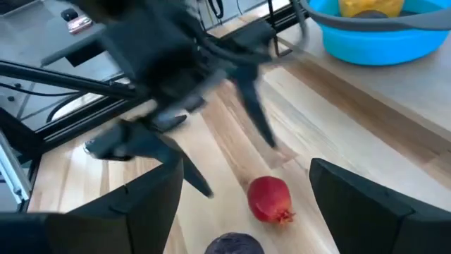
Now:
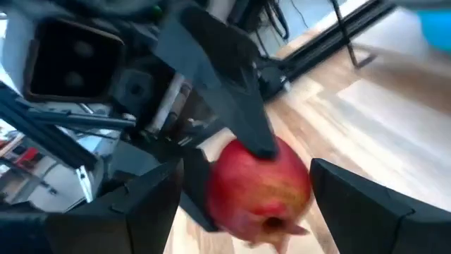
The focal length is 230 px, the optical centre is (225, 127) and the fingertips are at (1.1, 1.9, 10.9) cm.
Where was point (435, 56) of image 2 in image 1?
[327, 59]
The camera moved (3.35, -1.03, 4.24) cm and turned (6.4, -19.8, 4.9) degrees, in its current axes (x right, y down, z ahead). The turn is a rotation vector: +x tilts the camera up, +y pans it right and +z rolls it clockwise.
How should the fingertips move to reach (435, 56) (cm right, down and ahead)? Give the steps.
In image 1: (327, 59)
Lens distortion: small
With the camera's turn undone = (327, 59) rotated by (-6.4, 19.8, -4.9) degrees = (431, 59)
Parallax in x = 431 − 435 = -4 px, too small to triangulate
Estimated depth ≈ 23.2 cm
Right of the camera ≈ 21.4 cm
Down from the camera ≈ -7.3 cm
Offset = (right, down, depth) − fingertips = (21.4, -7.3, 23.2) − (1.1, 1.9, 10.9) = (20.3, -9.2, 12.3) cm
Between the fingers? no
